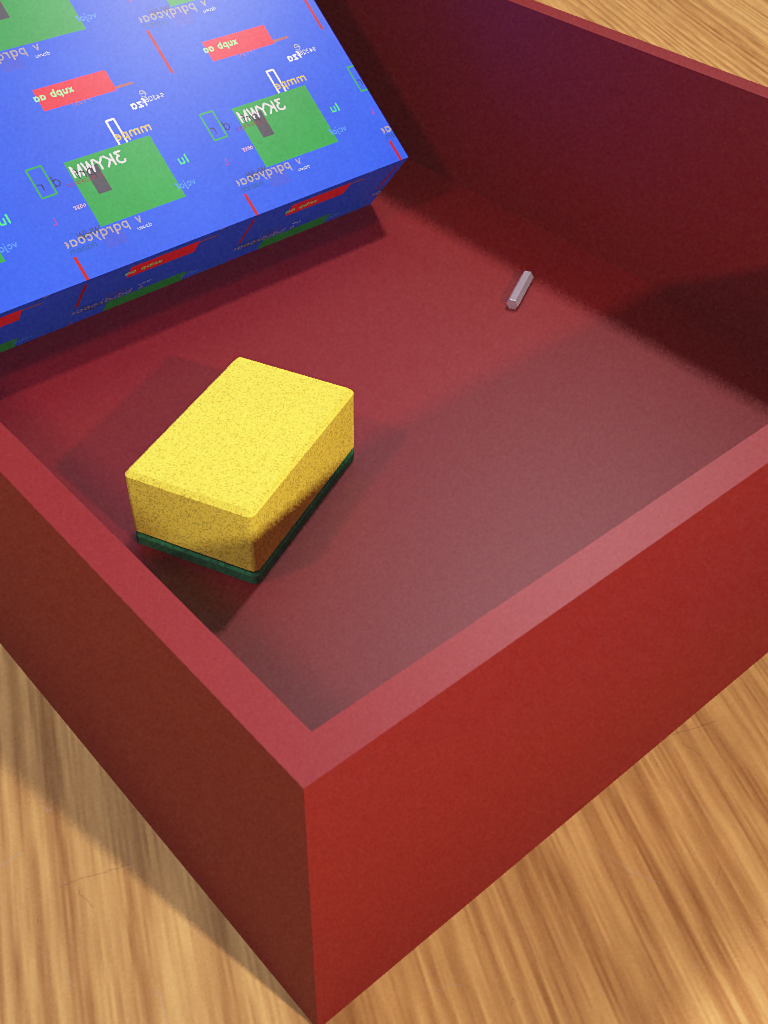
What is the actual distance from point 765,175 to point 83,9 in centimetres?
34.8

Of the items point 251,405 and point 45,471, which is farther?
point 251,405

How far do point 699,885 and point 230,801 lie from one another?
162mm

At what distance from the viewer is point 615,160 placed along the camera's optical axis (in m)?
0.611

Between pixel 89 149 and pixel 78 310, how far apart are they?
0.078 m

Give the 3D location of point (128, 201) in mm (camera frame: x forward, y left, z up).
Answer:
(567, 125, 152)

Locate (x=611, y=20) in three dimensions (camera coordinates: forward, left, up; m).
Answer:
(0.933, -0.184, 0.397)

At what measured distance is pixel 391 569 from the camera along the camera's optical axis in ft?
1.527

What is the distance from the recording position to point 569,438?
52.9 cm

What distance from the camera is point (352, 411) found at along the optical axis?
49.6cm

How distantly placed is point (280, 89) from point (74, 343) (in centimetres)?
18.0

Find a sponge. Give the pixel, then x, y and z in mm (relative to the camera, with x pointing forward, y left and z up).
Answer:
(242, 469), at (451, 55, 17)

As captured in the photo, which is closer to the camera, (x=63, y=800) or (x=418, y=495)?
(x=63, y=800)

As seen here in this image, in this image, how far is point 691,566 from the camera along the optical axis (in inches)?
13.29

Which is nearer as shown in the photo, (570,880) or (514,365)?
(570,880)

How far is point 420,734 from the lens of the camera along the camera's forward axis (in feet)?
0.904

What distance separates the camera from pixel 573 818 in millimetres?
385

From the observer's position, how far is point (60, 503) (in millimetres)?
318
